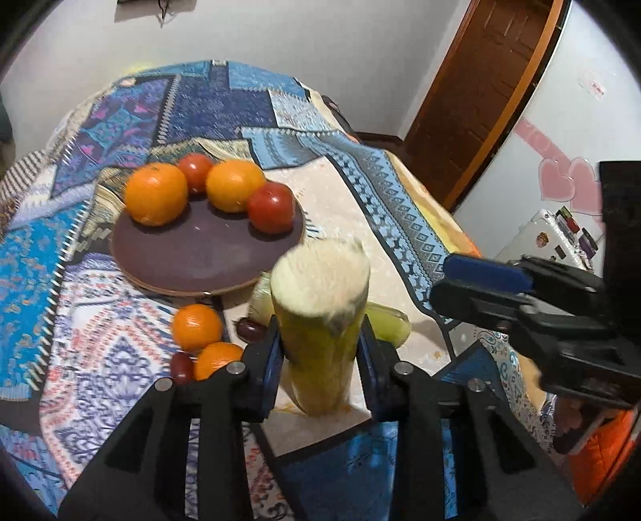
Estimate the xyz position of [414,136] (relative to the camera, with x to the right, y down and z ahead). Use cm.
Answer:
(83.9, -110.3, 192.2)

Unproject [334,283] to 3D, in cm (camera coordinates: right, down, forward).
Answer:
(0.4, 0.8, 7.7)

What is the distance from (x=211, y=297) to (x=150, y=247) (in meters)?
0.08

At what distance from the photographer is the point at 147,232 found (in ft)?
0.64

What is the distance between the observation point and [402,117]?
192.2 cm

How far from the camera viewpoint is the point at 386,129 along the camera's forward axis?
1985 millimetres

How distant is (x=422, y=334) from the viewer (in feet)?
0.64

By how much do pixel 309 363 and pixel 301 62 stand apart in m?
1.61

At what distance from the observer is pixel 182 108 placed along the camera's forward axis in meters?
0.33

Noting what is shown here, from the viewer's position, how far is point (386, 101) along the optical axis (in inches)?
66.38

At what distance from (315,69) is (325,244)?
1637 mm

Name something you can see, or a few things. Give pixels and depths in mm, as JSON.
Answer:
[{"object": "wooden door", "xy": [481, 88], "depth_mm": 1232}, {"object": "brown plate", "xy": [200, 257], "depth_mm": 197}]

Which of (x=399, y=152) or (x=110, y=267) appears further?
(x=399, y=152)

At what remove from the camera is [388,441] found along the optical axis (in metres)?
0.13

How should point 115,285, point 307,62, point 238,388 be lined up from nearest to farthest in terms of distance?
point 238,388 < point 115,285 < point 307,62

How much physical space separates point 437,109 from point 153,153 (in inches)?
83.66

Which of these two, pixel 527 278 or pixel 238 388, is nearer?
pixel 238 388

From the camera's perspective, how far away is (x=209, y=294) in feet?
0.51
